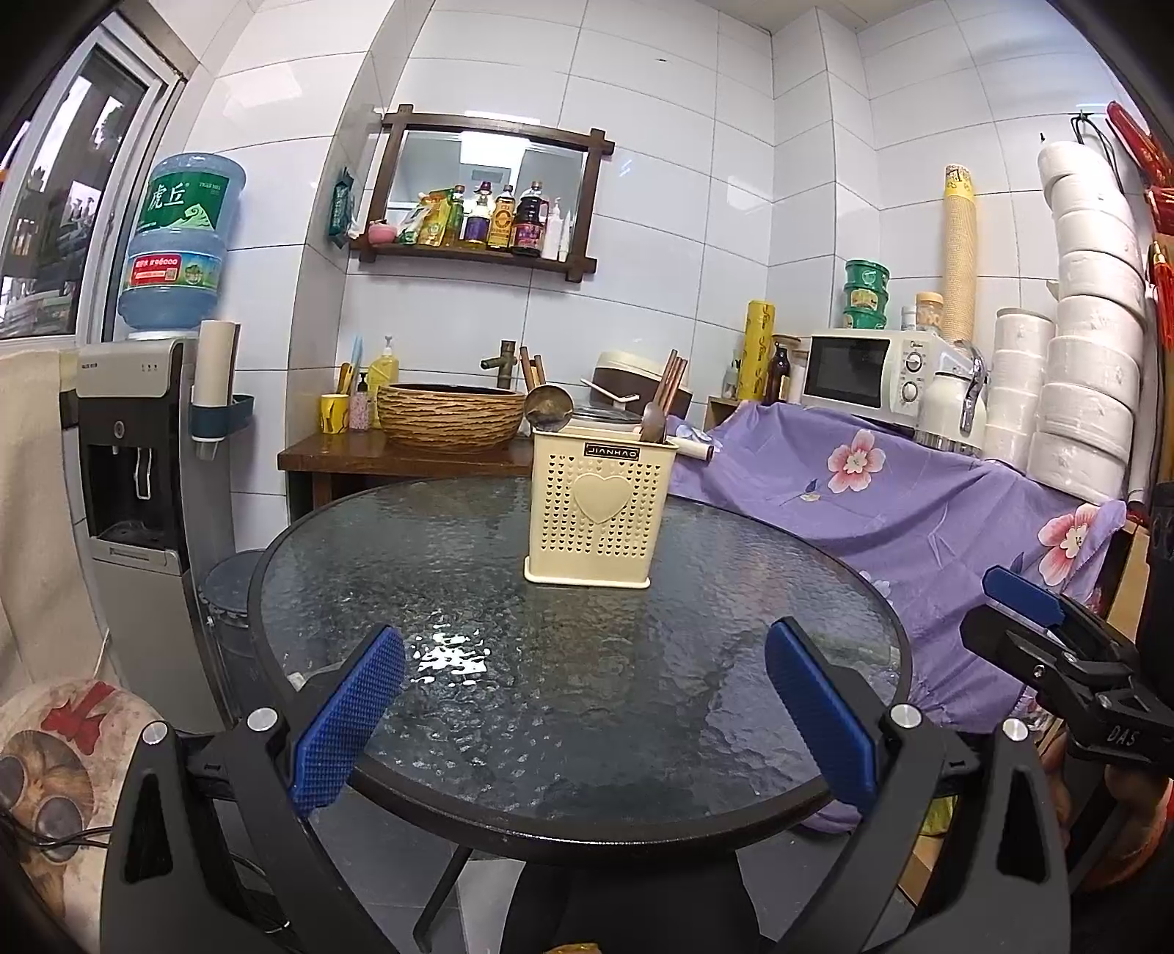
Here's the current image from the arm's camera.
Input: How about the cream perforated utensil holder at 597,507, does it exceed 3 in across?
a) No
b) Yes
Output: b) Yes
Input: Which of these is closer to the viewer: the purple floral cloth at 916,514 or the woven basin at 448,415?
a) the woven basin
b) the purple floral cloth
Output: b) the purple floral cloth
Input: Need to know the nearer one: the microwave at 865,371 or the cream perforated utensil holder at 597,507.
a) the microwave
b) the cream perforated utensil holder
Output: b) the cream perforated utensil holder
Input: Say how far the cream perforated utensil holder at 597,507 is from the purple floral cloth at 916,514.
a) 38.3 in
b) 26.7 in
Output: b) 26.7 in
Input: How distant is the microwave at 865,371 from the woven basin at 448,415?
a) 152.8 in
b) 21.7 in
c) 41.6 in
d) 79.7 in
Output: c) 41.6 in
